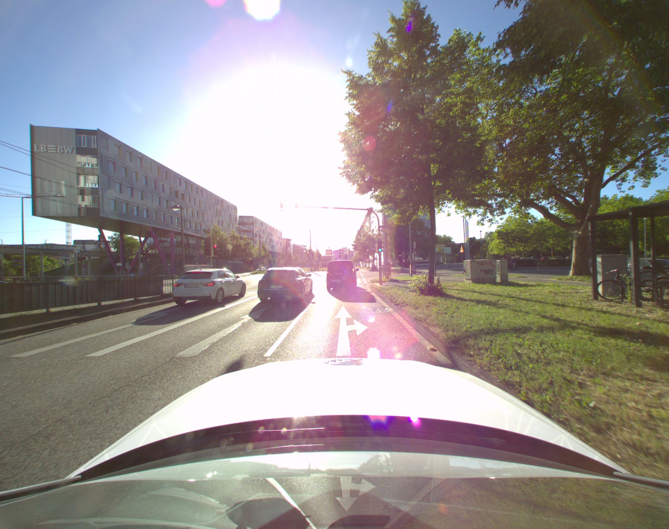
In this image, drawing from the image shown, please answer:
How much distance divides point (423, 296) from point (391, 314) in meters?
2.72

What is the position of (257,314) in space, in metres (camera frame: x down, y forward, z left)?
(1.59, 7.86, 2.56)

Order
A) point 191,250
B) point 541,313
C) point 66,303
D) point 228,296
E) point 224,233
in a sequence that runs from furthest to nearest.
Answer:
1. point 191,250
2. point 224,233
3. point 228,296
4. point 66,303
5. point 541,313

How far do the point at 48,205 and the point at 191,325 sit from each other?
2501 inches

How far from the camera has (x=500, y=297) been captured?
8941mm

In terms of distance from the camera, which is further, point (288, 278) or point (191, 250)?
point (191, 250)

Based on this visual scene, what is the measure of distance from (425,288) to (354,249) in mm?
57255

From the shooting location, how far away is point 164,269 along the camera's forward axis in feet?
237

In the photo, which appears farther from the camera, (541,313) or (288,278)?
(288,278)

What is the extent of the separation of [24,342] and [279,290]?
5.92 m

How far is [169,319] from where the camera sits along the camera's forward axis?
7.16 metres

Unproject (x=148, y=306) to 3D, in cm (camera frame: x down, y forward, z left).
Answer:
(161, 938, 715)

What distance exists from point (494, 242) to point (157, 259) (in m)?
95.6

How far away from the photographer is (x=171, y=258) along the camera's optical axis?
66.2 m

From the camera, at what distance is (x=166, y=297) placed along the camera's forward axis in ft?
36.6

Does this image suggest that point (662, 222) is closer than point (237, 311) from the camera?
No

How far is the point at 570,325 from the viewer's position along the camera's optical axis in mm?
4987

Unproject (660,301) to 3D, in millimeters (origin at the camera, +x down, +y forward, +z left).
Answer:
(978, 6541, -8385)

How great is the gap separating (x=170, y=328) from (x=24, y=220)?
34651 mm

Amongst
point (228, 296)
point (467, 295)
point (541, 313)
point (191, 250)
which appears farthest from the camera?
point (191, 250)

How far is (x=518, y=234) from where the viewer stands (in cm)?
5469

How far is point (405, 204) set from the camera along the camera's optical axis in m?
9.47

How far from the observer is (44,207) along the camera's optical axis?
1781 inches
